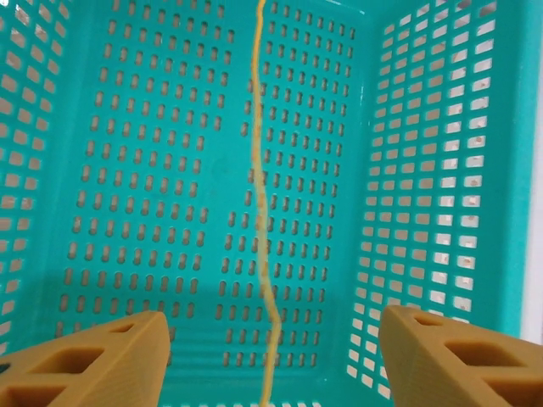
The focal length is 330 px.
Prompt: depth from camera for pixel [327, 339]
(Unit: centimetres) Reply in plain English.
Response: Pixel [327, 339] sits about 23.5 cm away.

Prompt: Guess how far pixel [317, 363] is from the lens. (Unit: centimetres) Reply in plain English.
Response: Around 23.3 cm.

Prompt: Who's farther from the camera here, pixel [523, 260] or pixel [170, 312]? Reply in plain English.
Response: The farther one is pixel [170, 312].

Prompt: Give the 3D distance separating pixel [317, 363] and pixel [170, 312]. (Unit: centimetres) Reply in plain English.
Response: Best guess: 11.0 cm.

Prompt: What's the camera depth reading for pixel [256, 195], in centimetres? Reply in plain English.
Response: I'd say 22.1 cm.

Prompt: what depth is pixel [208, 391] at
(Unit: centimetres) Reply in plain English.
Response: Its depth is about 20.2 cm.

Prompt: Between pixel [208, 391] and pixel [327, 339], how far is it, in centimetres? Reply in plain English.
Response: About 8.8 cm, straight-line.

